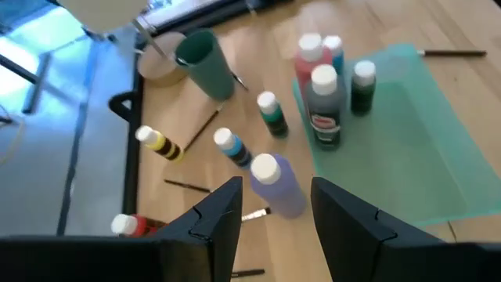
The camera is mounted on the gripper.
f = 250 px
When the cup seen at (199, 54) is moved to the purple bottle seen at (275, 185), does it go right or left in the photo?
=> Right
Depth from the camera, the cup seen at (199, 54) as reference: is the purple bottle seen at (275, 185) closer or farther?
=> Closer
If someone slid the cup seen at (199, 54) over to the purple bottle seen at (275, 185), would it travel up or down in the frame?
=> Down
